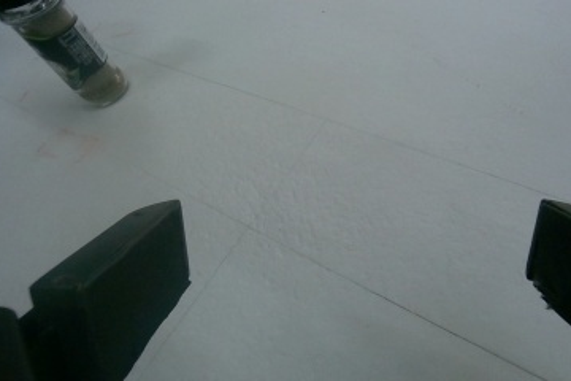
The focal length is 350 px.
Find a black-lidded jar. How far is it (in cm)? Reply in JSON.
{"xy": [48, 26], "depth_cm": 22.3}
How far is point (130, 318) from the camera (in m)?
0.066
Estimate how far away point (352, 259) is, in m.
0.184
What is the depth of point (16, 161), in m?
0.257
